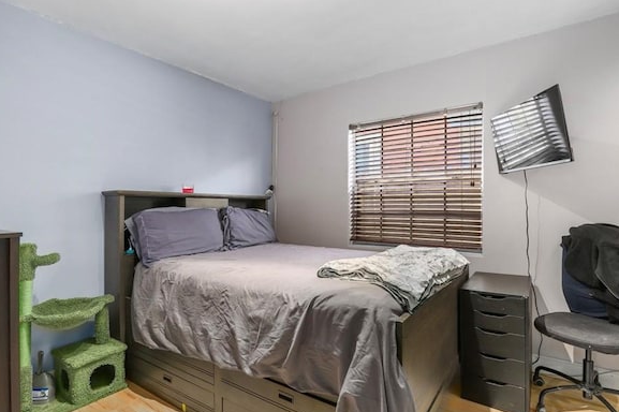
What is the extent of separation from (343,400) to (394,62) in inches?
105

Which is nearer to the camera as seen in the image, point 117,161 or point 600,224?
point 600,224

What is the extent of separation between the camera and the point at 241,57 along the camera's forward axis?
9.30 ft

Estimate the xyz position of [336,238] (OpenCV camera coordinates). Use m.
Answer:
(0.28, 0.34, 3.48)

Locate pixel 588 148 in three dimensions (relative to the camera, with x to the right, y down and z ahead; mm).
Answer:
(1924, -397, 2240)

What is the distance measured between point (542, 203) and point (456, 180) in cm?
64

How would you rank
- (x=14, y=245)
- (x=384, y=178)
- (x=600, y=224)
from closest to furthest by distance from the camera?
(x=14, y=245) < (x=600, y=224) < (x=384, y=178)

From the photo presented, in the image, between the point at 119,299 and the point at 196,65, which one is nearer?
the point at 119,299

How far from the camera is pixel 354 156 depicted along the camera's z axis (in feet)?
11.2

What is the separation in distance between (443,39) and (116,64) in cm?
254

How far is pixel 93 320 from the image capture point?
2.37 metres

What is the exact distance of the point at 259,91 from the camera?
3.66 m

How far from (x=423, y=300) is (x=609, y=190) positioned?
170 centimetres

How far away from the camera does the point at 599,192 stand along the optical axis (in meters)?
2.20

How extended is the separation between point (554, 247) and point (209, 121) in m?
3.12

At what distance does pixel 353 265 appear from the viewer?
5.79 feet

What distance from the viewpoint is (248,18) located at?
7.34 feet

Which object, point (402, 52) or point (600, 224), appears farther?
point (402, 52)

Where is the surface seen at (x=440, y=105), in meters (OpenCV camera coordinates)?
(1.14, -0.87, 2.83)

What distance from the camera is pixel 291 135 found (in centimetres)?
384

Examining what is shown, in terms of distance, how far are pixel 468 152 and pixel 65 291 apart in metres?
3.22

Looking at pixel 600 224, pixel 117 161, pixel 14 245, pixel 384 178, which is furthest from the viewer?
pixel 384 178

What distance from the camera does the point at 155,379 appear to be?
85.9 inches
